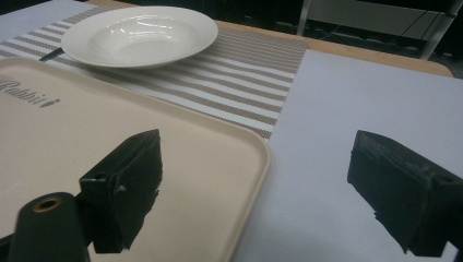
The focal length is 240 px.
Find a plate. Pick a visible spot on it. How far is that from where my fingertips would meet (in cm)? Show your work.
Where the fingertips would meet: pixel (249, 144), depth ≈ 11.2 cm
Plate: pixel (145, 36), depth ≈ 38.9 cm
Ahead = object depth − fingertip depth = 38.9 − 11.2 = 27.7 cm
Right of the fingertips ≈ -14.9 cm
Down from the fingertips ≈ -16.2 cm
Straight-line distance = √(ahead² + right² + down²) = √(27.7² + (-14.9)² + (-16.2)²) = 35.4 cm
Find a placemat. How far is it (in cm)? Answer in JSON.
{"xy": [228, 83], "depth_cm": 30.9}
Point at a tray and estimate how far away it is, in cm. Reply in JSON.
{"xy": [67, 123], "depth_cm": 24.4}
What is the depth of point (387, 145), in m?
0.07
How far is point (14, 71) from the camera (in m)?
0.31
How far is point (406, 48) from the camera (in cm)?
177.9
